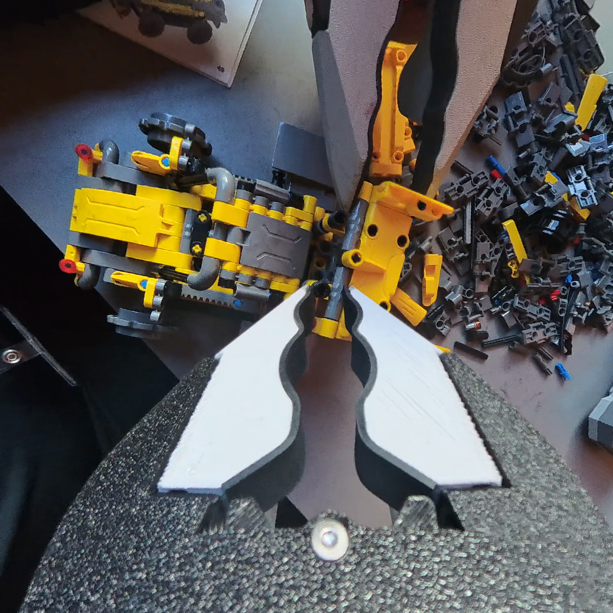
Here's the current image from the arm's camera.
Input: If you measured straight from the dark grey axle rod seen at [347, 245] to the grey table seen at [538, 384] with a ruler, what would you get?
Output: Looks like 0.237 m.
Input: If you measured straight from the point at [603, 5] to the yellow-and-grey brick-built vehicle seen at [192, 228] with a ruler, what would you get?
Output: Looks like 0.362 m.
Input: If you measured straight from the point at [446, 488] to the point at [191, 305] with a ruler, what would you get?
Output: Looks like 0.213 m.
Input: If you measured straight from the point at [257, 379] to the point at [358, 602] with a ruler, what would you get?
Output: Looks like 0.053 m.
Input: If you measured straight from the point at [183, 179] to the point at [594, 187] with a ruler, what would you get?
Output: Looks like 0.296 m.
